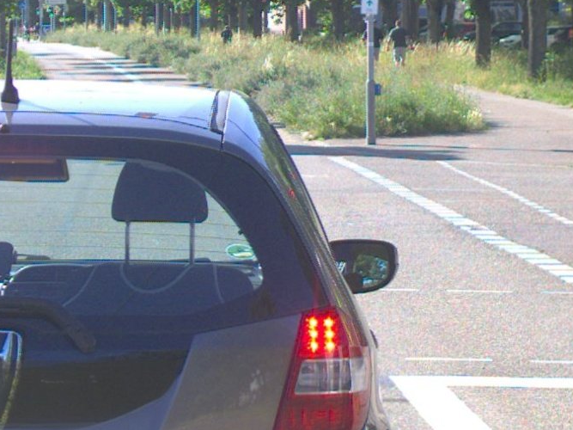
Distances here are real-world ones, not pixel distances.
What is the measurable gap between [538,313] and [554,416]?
6202mm

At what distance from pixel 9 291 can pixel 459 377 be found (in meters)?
8.46

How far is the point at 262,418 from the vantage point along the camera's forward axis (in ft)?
18.9

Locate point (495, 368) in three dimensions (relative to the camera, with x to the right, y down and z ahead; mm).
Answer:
(1143, 837, 16247)

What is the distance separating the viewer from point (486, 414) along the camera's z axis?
13892 mm

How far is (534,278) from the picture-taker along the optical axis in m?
23.2

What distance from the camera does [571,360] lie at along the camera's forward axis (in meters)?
16.9

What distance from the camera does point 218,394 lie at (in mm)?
5723

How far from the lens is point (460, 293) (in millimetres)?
21360

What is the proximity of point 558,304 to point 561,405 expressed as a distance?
252 inches

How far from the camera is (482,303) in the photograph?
20608mm

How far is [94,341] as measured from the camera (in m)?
7.20

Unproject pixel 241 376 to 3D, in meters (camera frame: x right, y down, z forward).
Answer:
(-0.09, 0.31, 5.74)

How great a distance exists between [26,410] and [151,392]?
27cm

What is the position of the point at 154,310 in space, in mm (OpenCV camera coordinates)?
(-323, 231, 7179)

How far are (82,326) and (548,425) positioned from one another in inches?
251

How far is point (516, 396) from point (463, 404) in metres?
0.44

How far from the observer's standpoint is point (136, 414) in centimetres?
589
